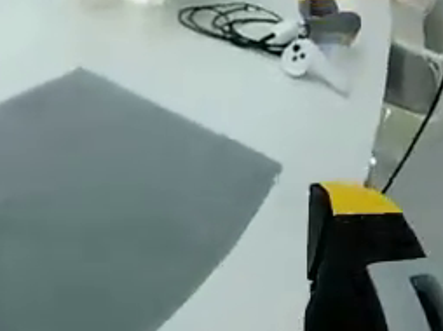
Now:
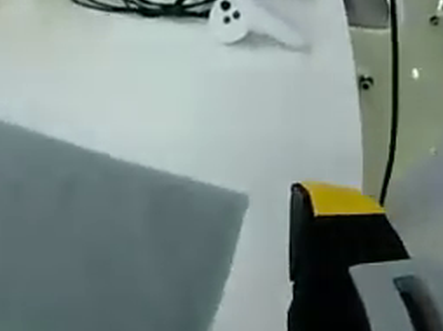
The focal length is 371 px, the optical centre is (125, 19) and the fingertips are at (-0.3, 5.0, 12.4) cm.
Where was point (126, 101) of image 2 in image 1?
[211, 94]
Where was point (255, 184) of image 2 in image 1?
[287, 161]
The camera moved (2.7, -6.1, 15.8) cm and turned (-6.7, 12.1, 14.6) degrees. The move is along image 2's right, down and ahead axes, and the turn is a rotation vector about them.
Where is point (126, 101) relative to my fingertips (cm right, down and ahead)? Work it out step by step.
Match in image 1: (211, 94)
Lens distortion: small
Without the rotation = (211, 94) rotated by (6.7, -12.1, -14.6) degrees = (141, 35)
Parallax in y = 35 − 101 = -66 px
Pixels from centre = 35 − 19 = 16 px
Depth = (focal length × move down − pixels from centre × move ahead) ÷ parallax = (371 × (-6.1) − 16 × 15.8) ÷ (-66) = (-2263.1 − 252.8) ÷ (-66) = -2515.9 ÷ (-66) = 38.1 cm
Right of the camera ≈ 0.1 cm
Down from the camera ≈ 8.6 cm
From the fingertips = (right, down, depth) − fingertips = (0.1, 8.6, 38.1) − (-0.3, 5.0, 12.4) = (0.4, 3.6, 25.7) cm
Is that point where the fingertips would close? no
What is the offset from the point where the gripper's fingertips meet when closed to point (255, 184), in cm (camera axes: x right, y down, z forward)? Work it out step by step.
Match in image 1: (287, 161)
Lens distortion: significant, but it mostly cancels in the depth
Without the rotation = (287, 161) rotated by (6.7, -12.1, -14.6) degrees = (219, 74)
Parallax in y = 74 − 184 = -110 px
Pixels from centre = 74 − 19 = 55 px
Depth = (focal length × move down − pixels from centre × move ahead) ÷ parallax = (371 × (-6.1) − 55 × 15.8) ÷ (-110) = (-2263.1 − 869) ÷ (-110) = -3132.1 ÷ (-110) = 28.5 cm
Right of the camera ≈ 11.3 cm
Down from the camera ≈ 14.4 cm
From the fingertips = (right, down, depth) − fingertips = (11.3, 14.4, 28.5) − (-0.3, 5.0, 12.4) = (11.6, 9.4, 16.1) cm
Is that point where the fingertips would close? no
